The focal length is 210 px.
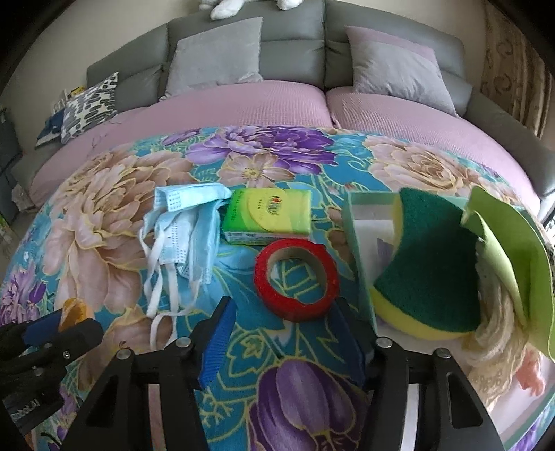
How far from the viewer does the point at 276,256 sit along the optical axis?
0.14 metres

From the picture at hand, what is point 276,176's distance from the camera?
0.698 feet

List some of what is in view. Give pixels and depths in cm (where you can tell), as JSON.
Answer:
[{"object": "red tape roll", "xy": [298, 308], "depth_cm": 12.2}, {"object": "pink-sheeted sofa bed", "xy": [243, 104], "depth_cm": 40.4}, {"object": "patterned pillow", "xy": [90, 104]}, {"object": "teal tray", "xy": [357, 250], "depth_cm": 12.2}, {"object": "light green cloth", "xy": [513, 264]}, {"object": "green tissue pack", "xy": [269, 215], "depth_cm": 15.1}]

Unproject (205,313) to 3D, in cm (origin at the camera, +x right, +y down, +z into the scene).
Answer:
(-5.0, 4.5, 13.0)

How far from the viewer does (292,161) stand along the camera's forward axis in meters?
0.23

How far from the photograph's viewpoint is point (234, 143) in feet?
0.88

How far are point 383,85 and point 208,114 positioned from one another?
54.5cm

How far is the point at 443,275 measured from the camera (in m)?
0.09

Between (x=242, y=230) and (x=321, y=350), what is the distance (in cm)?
9.5

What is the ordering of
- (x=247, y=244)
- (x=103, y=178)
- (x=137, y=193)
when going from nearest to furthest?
(x=247, y=244)
(x=137, y=193)
(x=103, y=178)

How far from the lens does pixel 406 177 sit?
0.701ft

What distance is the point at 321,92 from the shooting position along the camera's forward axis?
0.63 metres

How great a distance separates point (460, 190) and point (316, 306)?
0.26 metres

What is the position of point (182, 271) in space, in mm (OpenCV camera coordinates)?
(-70, 18, 140)

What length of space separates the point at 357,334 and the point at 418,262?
0.06m

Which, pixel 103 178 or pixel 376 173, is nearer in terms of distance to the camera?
pixel 376 173

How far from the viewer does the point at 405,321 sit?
9.0cm

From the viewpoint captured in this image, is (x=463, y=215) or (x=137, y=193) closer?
(x=463, y=215)
